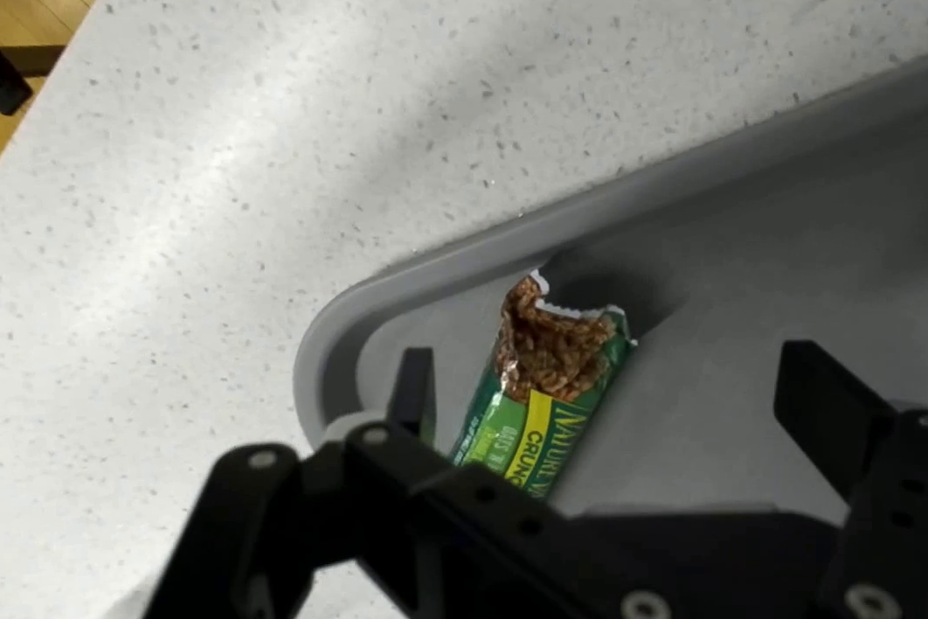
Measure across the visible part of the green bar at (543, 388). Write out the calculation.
Actual size ~ 4.1 cm
Endpoints: (488, 362), (594, 413)
Apparent size = sqrt((594 - 488)**2 + (413 - 362)**2) = 118 px
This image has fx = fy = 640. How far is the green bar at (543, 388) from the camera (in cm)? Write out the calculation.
Distance from the camera = focal length * actual size / apparent size = 640 * 4.1 / 118 = 22.2 cm
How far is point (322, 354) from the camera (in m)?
0.236
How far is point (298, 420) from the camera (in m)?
0.274
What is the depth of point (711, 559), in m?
0.085
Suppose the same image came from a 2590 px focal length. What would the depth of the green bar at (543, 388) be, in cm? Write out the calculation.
Distance from the camera = focal length * actual size / apparent size = 2590 * 4.1 / 118 = 90.0 cm
